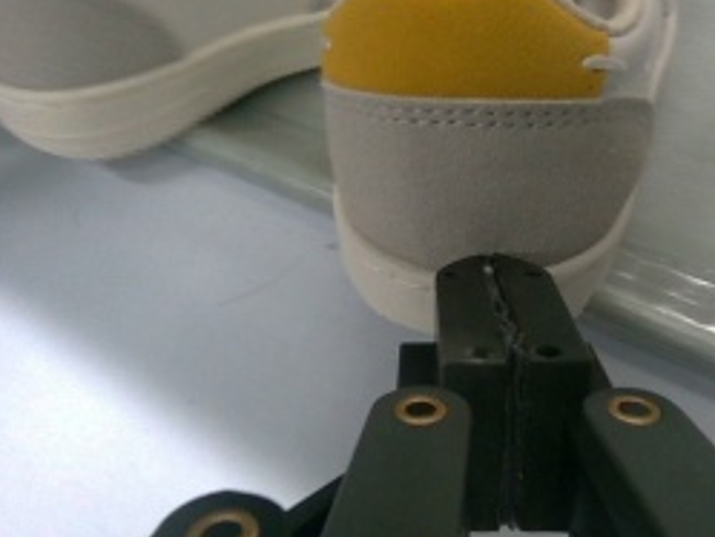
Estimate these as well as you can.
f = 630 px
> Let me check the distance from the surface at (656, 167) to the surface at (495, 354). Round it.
about 0.11 m
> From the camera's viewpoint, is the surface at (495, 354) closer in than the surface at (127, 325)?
yes
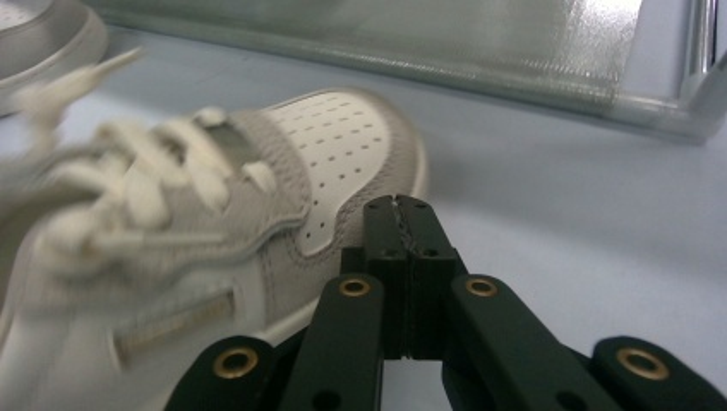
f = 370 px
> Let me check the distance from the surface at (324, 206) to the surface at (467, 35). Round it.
about 0.16 m
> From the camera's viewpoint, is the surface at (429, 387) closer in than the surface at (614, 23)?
yes
